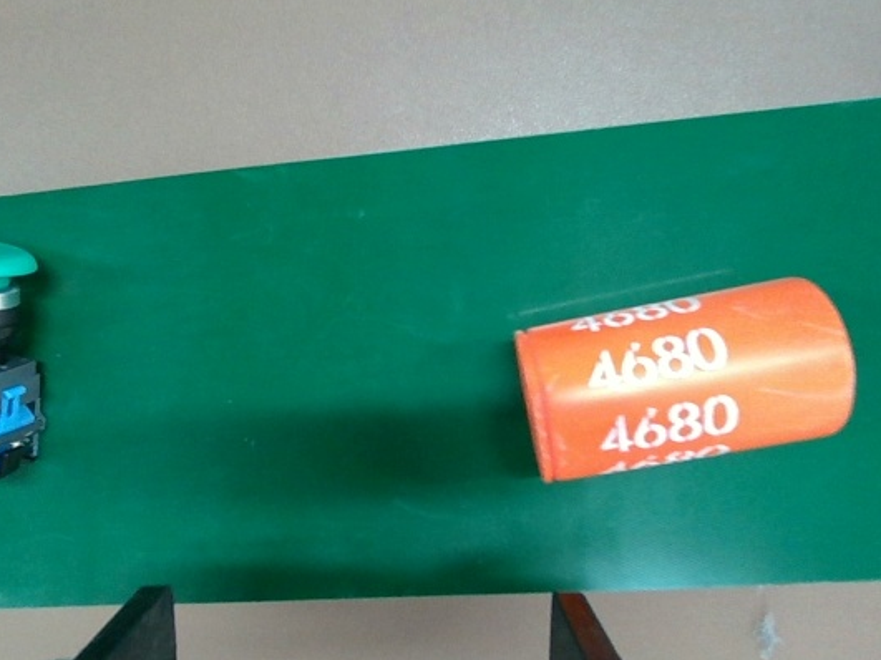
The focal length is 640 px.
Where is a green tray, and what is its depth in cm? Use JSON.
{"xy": [271, 347], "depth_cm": 21.5}
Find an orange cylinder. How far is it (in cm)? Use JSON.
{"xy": [735, 370], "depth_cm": 17.2}
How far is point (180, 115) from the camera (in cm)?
28.2
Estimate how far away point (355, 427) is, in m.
0.215
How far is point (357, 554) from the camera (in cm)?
21.9
